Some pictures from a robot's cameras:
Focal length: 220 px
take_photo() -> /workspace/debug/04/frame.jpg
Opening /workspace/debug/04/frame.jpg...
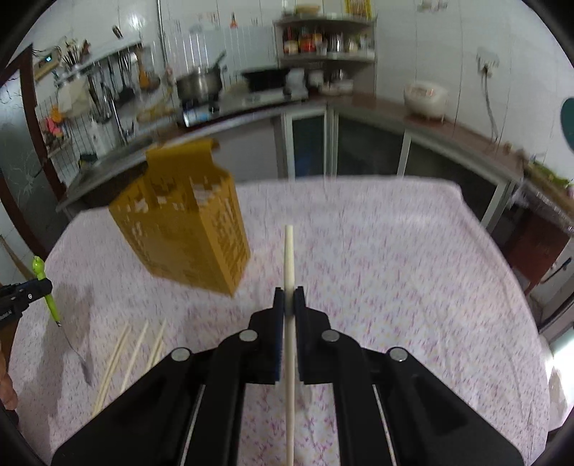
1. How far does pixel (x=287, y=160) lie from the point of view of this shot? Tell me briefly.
In camera coordinates, pixel (x=287, y=160) has a depth of 1208 mm.
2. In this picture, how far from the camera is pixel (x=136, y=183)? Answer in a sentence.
From the viewpoint of this photo, pixel (x=136, y=183) is 241 mm away.
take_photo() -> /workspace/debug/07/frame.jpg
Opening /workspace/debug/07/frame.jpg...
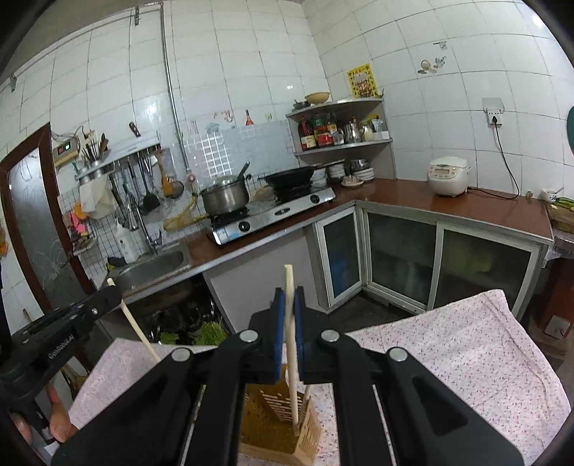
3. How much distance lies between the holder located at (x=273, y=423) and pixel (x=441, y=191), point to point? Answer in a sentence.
The vector from the holder located at (x=273, y=423) to pixel (x=441, y=191) has a length of 1205 mm.
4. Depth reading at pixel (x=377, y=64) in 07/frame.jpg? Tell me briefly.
Pixel (x=377, y=64) in 07/frame.jpg appears at a camera distance of 1167 mm.
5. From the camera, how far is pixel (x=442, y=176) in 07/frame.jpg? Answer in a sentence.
From where the picture was taken, pixel (x=442, y=176) in 07/frame.jpg is about 891 mm away.
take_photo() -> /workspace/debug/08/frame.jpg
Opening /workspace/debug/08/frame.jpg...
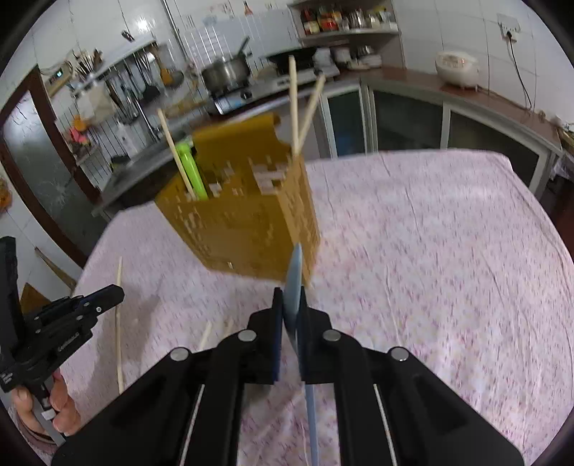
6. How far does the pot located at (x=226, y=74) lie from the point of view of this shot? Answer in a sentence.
Measured from the camera, the pot located at (x=226, y=74) is 817 mm away.
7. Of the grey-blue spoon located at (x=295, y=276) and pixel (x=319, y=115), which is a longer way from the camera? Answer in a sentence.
Of the pair the grey-blue spoon located at (x=295, y=276) and pixel (x=319, y=115), the one farther out is pixel (x=319, y=115).
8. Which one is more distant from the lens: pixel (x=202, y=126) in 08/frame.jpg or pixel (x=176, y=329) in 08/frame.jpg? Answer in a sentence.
Between pixel (x=176, y=329) in 08/frame.jpg and pixel (x=202, y=126) in 08/frame.jpg, the one that lies farther from the camera is pixel (x=202, y=126) in 08/frame.jpg.
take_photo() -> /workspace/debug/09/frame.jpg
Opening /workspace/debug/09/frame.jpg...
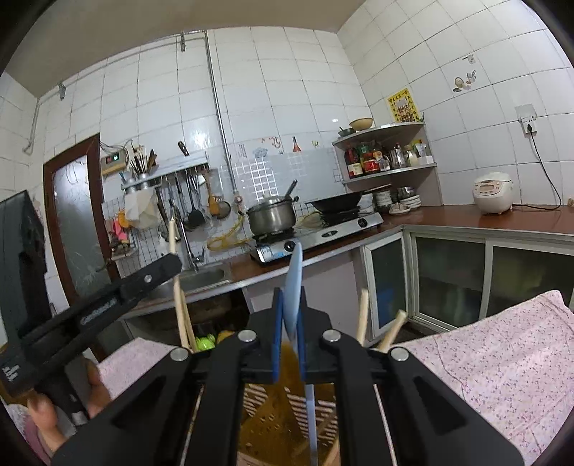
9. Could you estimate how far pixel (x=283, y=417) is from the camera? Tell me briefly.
From the lens, pixel (x=283, y=417) is about 157 mm away.
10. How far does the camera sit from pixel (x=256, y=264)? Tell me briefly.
The camera is separated from pixel (x=256, y=264) by 1039 mm.
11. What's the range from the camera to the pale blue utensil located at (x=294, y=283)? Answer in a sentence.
From the lens, the pale blue utensil located at (x=294, y=283) is about 110 mm away.
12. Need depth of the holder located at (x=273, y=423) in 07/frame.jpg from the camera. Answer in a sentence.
The z-distance from the camera to the holder located at (x=273, y=423) in 07/frame.jpg is 241 mm.
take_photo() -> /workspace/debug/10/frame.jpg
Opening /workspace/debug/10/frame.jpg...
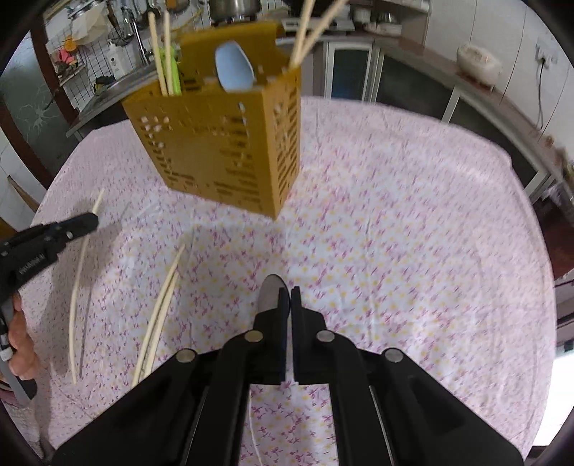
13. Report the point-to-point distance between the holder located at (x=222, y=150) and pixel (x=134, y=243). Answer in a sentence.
In the real scene, the holder located at (x=222, y=150) and pixel (x=134, y=243) are separated by 153 mm, point to point.
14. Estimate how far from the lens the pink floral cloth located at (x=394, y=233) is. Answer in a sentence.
Judging by eye, the pink floral cloth located at (x=394, y=233) is 202 mm from the camera.
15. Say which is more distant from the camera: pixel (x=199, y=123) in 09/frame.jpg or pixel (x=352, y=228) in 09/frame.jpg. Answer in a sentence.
Of pixel (x=199, y=123) in 09/frame.jpg and pixel (x=352, y=228) in 09/frame.jpg, the more distant from the viewpoint is pixel (x=199, y=123) in 09/frame.jpg.
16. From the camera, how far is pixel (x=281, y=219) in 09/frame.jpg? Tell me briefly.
Pixel (x=281, y=219) in 09/frame.jpg lies at roughly 1077 mm from the camera.
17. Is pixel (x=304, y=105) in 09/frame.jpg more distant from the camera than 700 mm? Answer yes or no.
yes
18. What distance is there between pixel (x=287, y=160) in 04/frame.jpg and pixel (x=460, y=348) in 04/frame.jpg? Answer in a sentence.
Measured point to point, pixel (x=287, y=160) in 04/frame.jpg and pixel (x=460, y=348) in 04/frame.jpg are 1192 mm apart.
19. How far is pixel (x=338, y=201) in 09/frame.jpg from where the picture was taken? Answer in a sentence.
Seen from the camera, pixel (x=338, y=201) in 09/frame.jpg lies at a depth of 1194 mm.
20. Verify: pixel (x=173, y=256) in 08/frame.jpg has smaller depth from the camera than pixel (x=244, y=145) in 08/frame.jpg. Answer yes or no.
no
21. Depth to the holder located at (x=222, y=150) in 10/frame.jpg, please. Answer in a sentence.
The depth of the holder located at (x=222, y=150) in 10/frame.jpg is 157 mm.
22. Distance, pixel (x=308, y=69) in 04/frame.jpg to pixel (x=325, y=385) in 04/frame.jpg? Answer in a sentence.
Pixel (x=308, y=69) in 04/frame.jpg and pixel (x=325, y=385) in 04/frame.jpg sit about 1876 mm from each other.
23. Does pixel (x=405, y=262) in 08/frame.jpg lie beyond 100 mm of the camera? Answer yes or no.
yes
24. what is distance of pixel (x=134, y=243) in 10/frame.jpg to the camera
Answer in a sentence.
From where the picture was taken, pixel (x=134, y=243) in 10/frame.jpg is about 207 mm away.
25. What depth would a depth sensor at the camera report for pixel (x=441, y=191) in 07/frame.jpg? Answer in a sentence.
In camera coordinates, pixel (x=441, y=191) in 07/frame.jpg has a depth of 942 mm.
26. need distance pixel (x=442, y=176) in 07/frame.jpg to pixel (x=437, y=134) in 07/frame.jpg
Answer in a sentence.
The Euclidean distance from pixel (x=442, y=176) in 07/frame.jpg to pixel (x=437, y=134) in 07/frame.jpg measures 445 mm.
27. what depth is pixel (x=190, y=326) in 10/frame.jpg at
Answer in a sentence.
Looking through the camera, pixel (x=190, y=326) in 10/frame.jpg is about 166 mm away.
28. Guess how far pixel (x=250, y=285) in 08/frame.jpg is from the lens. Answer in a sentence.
In camera coordinates, pixel (x=250, y=285) in 08/frame.jpg has a depth of 263 mm.
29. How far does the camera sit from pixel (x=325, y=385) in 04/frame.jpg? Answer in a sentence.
In camera coordinates, pixel (x=325, y=385) in 04/frame.jpg has a depth of 178 mm.
